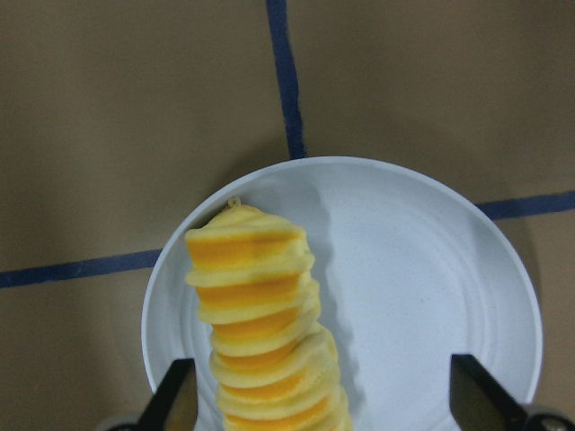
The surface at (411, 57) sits 203 mm from the camera.
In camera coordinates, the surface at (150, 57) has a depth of 216 mm.
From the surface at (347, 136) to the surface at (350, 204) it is 35 mm.
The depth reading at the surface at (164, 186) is 230 mm.
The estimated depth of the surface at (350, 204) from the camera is 213 mm.
